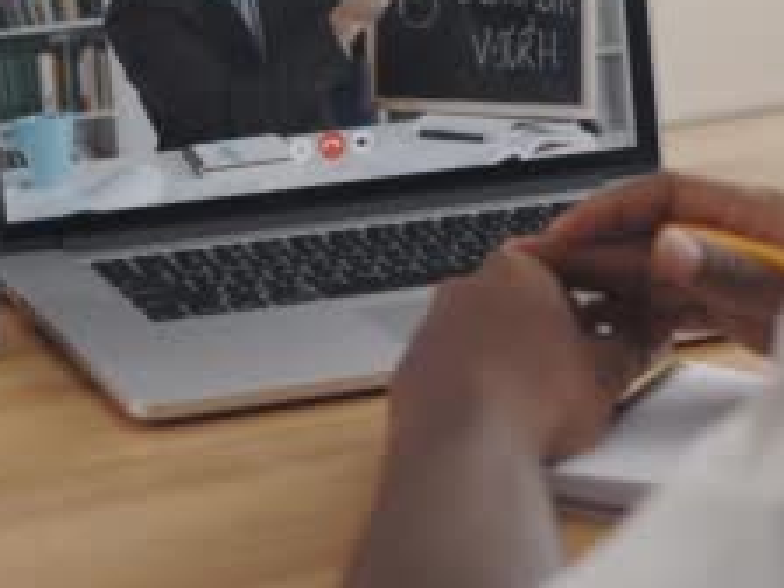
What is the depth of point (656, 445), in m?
1.307
